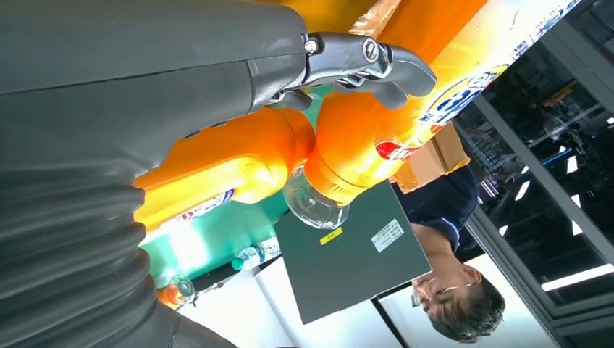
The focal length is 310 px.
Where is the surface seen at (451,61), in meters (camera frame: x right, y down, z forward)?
(0.063, -0.048, 0.135)

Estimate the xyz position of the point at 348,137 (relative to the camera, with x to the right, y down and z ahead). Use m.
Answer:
(0.024, -0.020, 0.184)

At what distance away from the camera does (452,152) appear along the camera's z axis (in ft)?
1.154

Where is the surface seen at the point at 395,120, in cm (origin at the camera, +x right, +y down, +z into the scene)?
(4.6, -2.7, 16.3)

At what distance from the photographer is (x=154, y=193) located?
15.3 cm

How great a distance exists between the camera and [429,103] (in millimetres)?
152

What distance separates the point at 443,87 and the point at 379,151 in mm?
52

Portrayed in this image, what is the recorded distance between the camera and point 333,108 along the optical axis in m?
0.185

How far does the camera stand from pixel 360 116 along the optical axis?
0.172 m

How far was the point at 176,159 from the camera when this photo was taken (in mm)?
162

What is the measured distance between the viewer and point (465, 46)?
0.428 feet

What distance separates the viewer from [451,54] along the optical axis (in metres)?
0.133

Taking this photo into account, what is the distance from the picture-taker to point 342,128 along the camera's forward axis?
0.601ft
